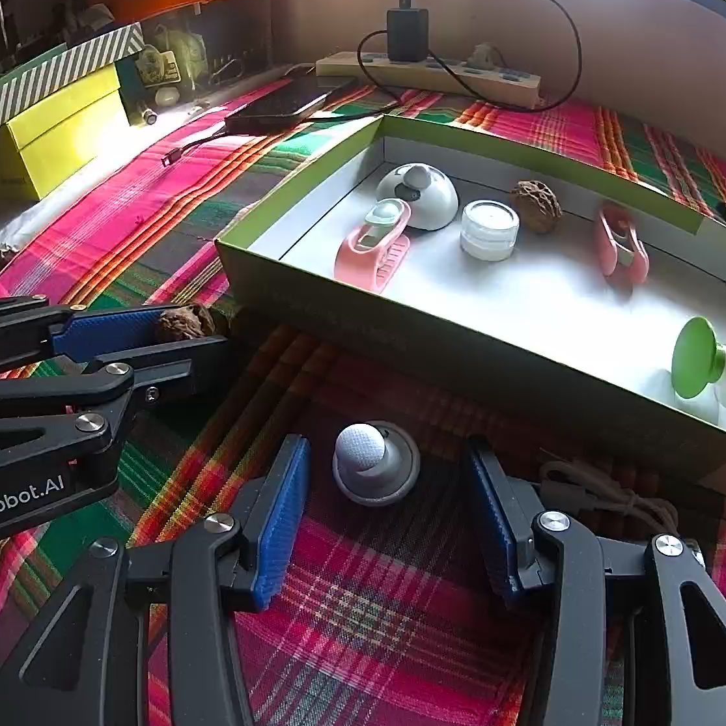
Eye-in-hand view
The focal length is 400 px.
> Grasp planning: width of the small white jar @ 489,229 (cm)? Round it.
Something like 3 cm.
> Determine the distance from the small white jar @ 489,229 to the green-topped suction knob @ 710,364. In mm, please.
About 111 mm apart.
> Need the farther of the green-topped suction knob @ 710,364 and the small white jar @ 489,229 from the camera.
The small white jar, by depth.
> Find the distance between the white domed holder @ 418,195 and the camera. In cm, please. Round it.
Estimated at 19 cm.
